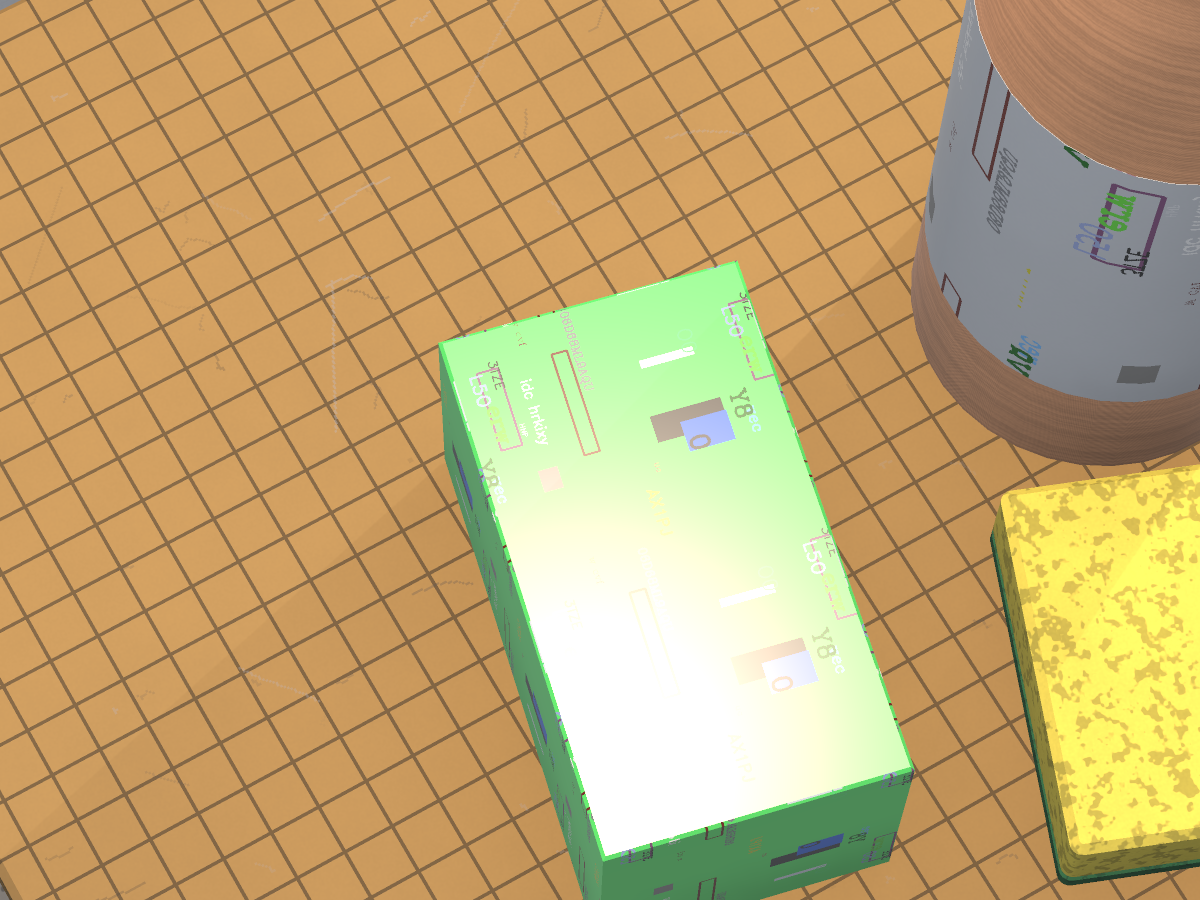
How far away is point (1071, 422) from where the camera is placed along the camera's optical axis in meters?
0.96

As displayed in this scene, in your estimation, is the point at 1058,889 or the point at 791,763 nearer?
the point at 791,763

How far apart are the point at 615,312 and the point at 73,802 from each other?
0.551 ft

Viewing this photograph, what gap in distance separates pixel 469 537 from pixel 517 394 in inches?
2.82

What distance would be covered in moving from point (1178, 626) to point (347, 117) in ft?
0.78

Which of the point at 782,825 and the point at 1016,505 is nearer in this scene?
the point at 782,825

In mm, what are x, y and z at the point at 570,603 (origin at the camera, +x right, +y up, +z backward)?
(-6, -33, -895)

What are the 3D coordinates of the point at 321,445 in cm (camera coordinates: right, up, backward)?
(-6.5, 0.1, -98.4)

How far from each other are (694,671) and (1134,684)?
11.0 cm

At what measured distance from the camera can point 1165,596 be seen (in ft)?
3.10

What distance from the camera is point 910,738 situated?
3.148 feet

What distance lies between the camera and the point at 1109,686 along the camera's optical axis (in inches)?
36.83

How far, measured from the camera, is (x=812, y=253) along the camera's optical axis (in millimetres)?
1004

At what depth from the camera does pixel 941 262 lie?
948 mm

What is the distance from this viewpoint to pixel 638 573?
2.945ft

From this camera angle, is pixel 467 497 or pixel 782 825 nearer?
pixel 782 825

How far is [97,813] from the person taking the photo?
3.118ft
